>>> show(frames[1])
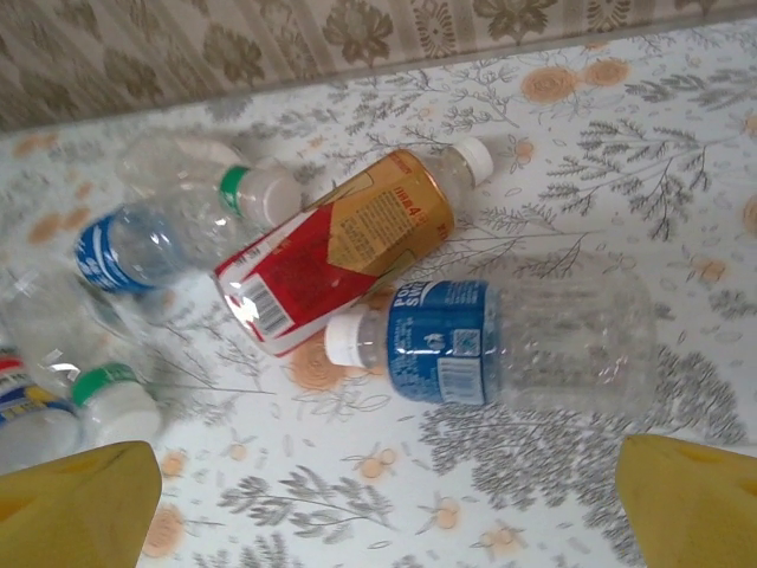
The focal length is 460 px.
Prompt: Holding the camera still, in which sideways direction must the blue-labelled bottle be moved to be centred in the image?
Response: left

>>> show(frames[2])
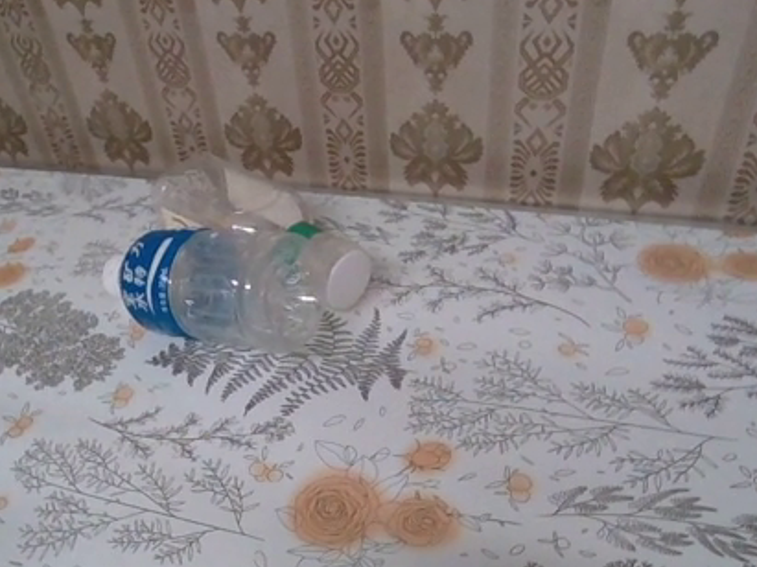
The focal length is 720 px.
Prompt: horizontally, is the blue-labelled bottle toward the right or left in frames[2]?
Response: left

